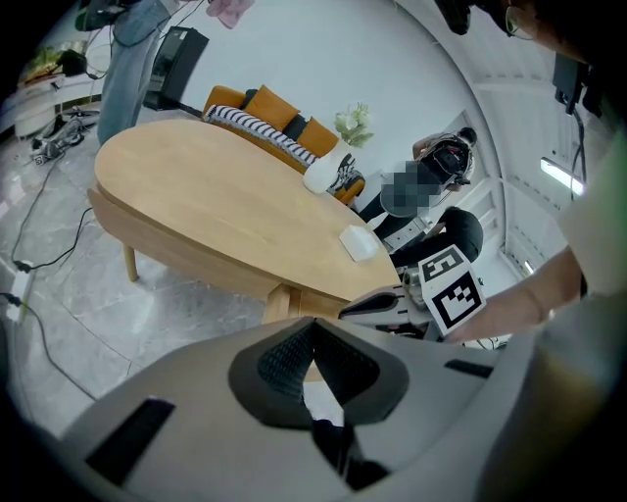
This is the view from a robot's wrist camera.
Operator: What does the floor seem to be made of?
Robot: The floor seems to be made of grey stone or marble-look tiles.
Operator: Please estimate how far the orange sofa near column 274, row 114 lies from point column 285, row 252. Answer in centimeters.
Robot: 173.9 centimeters.
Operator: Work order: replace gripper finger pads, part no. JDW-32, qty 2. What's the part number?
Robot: The part number is JDW-32.
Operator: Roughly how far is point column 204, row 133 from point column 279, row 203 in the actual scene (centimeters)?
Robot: 34.5 centimeters.
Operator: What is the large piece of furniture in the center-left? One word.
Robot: Table.
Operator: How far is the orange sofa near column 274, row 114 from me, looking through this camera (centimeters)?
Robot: 121.0 centimeters.
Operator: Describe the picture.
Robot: A fisheye view past a gripper shows a light wooden table with a white vase of flowers, an orange sofa behind it, and people standing around the room.
